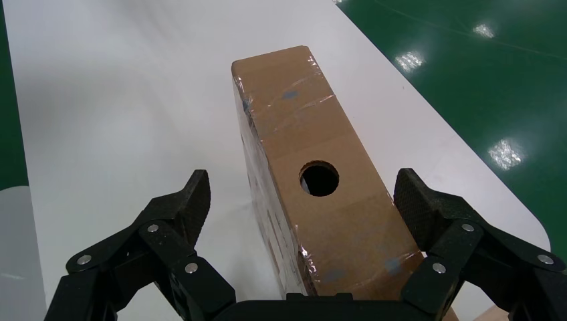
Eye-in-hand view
Work out how far point column 125, row 132 is from the camera's viewpoint. Give it in m. Answer: roughly 0.425 m
From where this photo was taken, how far away is point column 285, row 27, in m? Answer: roughly 0.517 m
Can you measure point column 143, row 189 to point column 125, row 132, in m? Answer: roughly 0.101 m
